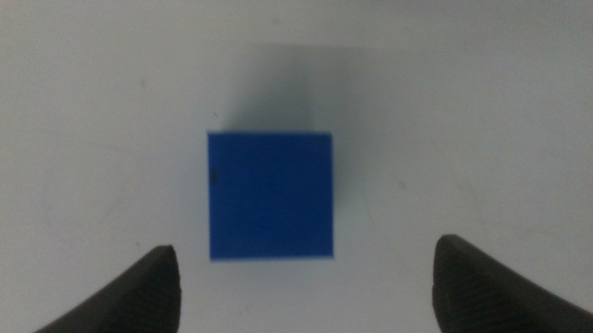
* **EE-frame vertical error the blue cube at (271,166):** 1.0 cm up
* **the blue cube at (271,166) horizontal side vs hand:** Left
* **distance from camera to the blue cube at (271,166):** 16.6 cm
